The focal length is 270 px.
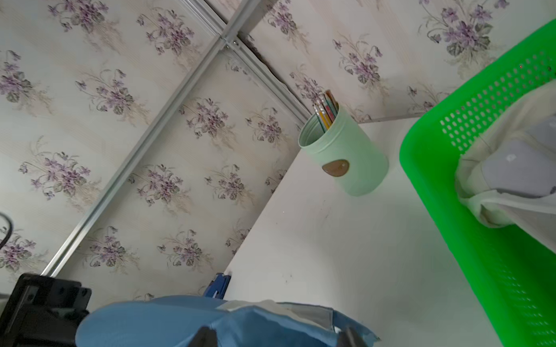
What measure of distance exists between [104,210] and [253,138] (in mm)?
469

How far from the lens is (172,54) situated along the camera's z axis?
751mm

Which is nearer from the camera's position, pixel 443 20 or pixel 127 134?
pixel 443 20

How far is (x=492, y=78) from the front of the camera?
1.194 ft

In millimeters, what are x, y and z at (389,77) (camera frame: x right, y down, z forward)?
(233, -187, 585)

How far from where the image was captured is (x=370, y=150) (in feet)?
1.706

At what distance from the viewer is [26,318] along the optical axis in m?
0.232

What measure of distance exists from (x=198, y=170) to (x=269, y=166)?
237mm

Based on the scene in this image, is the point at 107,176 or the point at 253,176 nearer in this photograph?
the point at 107,176

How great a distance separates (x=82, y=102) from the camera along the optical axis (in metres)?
0.669

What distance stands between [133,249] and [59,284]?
0.515m

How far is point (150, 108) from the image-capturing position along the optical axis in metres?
0.737

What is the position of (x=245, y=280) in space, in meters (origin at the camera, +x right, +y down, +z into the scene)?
(-0.085, 0.262, 0.693)

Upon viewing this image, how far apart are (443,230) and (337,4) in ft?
1.431

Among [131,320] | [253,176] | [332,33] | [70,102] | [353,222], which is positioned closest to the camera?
[131,320]

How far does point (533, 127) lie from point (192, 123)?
0.726 m

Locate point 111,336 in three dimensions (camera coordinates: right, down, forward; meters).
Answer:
(-0.136, 0.124, 0.208)

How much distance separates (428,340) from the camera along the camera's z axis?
320 mm

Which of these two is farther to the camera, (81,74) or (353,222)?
(81,74)

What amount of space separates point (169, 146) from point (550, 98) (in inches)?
30.41

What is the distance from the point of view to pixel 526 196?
293 mm

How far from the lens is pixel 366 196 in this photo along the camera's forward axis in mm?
541

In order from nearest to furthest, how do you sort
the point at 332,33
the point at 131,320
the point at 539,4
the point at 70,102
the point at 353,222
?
the point at 131,320
the point at 539,4
the point at 353,222
the point at 332,33
the point at 70,102
